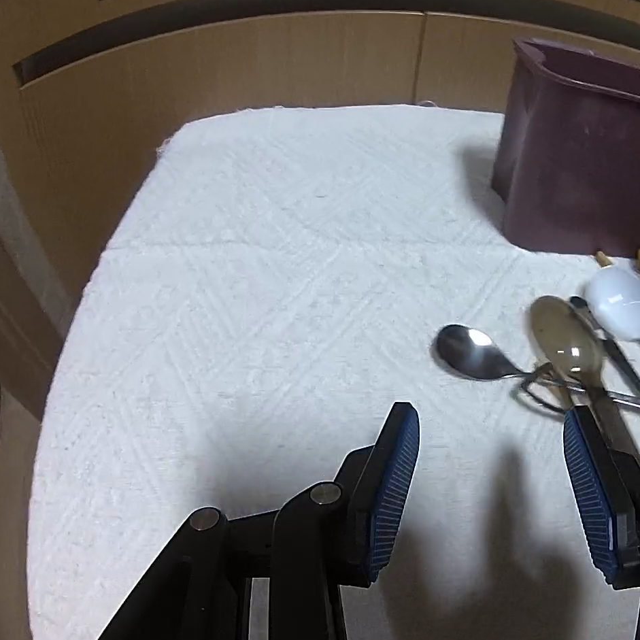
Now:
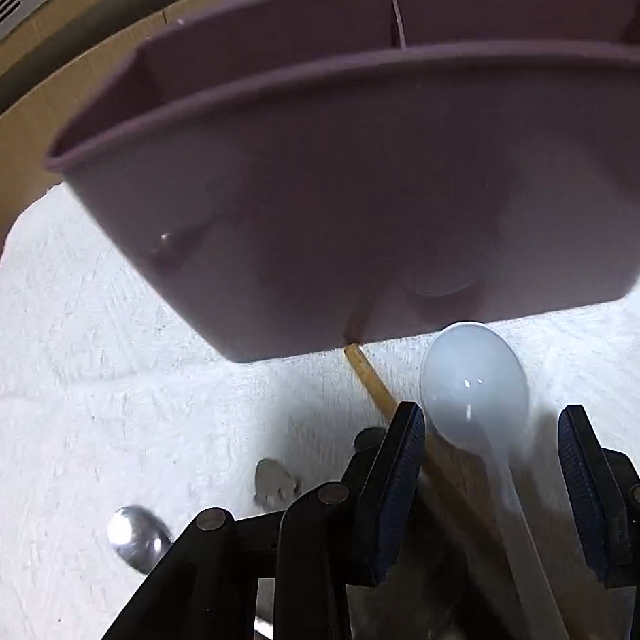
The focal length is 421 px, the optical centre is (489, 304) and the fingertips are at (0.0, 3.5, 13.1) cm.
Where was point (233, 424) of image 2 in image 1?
[533, 280]
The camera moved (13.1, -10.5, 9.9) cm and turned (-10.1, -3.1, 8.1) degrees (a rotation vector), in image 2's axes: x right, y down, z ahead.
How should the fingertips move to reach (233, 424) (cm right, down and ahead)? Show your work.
Match in image 1: (533, 280)
Lens distortion: too large to triangulate
Depth ≈ 13.3 cm
Right of the camera ≈ -9.7 cm
Down from the camera ≈ 4.5 cm
From the fingertips = (right, down, depth) − fingertips = (-9.7, 4.5, 13.3) − (0.0, 3.5, 13.1) = (-9.7, 1.0, 0.2) cm
Between the fingers? no
